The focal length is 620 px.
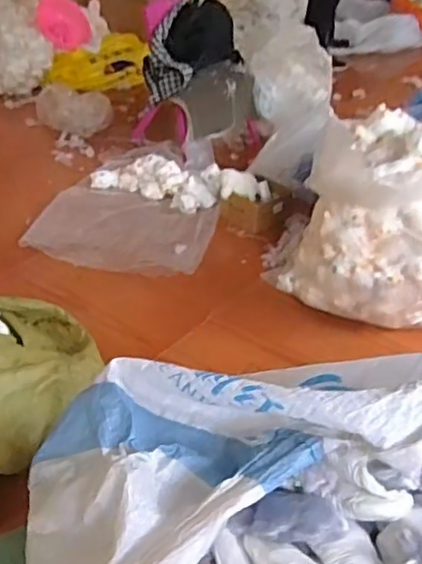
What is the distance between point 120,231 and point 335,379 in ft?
3.50

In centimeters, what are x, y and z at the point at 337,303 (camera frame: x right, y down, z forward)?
(30.9, 5.7, 158.2)

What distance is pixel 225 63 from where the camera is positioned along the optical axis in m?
2.34

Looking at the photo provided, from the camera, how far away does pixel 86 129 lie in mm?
2494

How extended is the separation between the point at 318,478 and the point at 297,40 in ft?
6.43

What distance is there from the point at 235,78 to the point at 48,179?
75.4 cm

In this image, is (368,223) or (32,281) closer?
(368,223)

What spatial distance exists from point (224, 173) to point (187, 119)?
378mm

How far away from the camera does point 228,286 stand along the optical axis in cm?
168.6

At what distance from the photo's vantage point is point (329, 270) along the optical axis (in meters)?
1.55

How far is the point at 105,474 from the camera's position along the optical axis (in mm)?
882

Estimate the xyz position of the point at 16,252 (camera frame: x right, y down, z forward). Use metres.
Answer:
(-0.593, -0.089, 1.854)

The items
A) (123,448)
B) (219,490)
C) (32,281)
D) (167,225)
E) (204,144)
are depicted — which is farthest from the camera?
(204,144)

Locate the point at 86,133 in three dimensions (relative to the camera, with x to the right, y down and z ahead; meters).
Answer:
(-0.502, -0.582, 2.494)

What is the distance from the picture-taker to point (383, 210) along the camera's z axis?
1.47 metres

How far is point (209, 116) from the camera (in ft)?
7.25

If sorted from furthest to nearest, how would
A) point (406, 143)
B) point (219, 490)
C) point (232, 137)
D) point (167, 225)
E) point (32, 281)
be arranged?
1. point (232, 137)
2. point (167, 225)
3. point (32, 281)
4. point (406, 143)
5. point (219, 490)

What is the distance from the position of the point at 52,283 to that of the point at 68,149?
853 mm

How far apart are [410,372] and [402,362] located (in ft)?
0.07

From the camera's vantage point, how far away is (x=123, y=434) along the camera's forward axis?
3.122 feet

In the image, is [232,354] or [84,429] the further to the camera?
[232,354]

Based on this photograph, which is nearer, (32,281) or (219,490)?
(219,490)

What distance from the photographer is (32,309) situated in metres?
1.54
